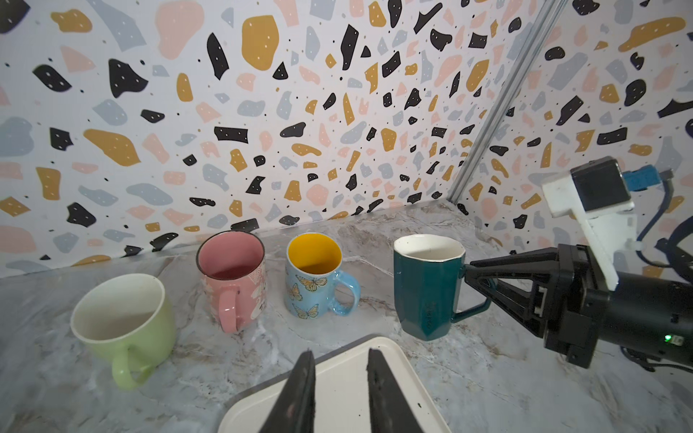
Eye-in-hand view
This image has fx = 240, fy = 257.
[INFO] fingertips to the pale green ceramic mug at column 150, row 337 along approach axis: 13.8 cm
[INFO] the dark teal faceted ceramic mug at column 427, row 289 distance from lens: 27.8 cm
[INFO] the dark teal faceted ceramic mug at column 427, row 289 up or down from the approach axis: down
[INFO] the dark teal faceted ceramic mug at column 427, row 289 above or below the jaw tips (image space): above
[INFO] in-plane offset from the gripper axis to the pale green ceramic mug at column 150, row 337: 21.7 cm left, then 14.2 cm down
